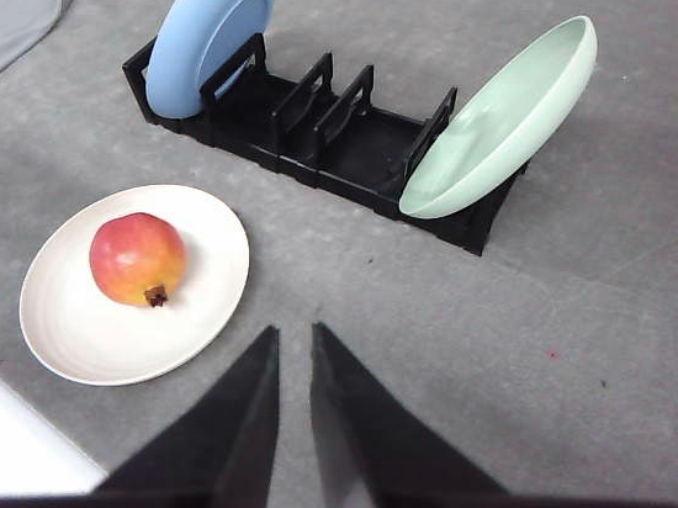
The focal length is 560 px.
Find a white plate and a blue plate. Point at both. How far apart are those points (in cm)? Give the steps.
White plate: at (95, 340), depth ≈ 47.4 cm
Blue plate: at (222, 8), depth ≈ 49.9 cm
Offset across the image ≈ 30.9 cm
Depth offset = 49.9 - 47.4 = 2.5 cm
Straight-line distance = √(offset across the image² + depth offset²) = √(30.9² + 2.5²) = 31.0 cm
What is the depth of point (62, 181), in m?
0.606
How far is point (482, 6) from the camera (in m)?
0.709
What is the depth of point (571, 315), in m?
0.443
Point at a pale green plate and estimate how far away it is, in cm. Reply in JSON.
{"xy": [451, 163], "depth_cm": 52.4}
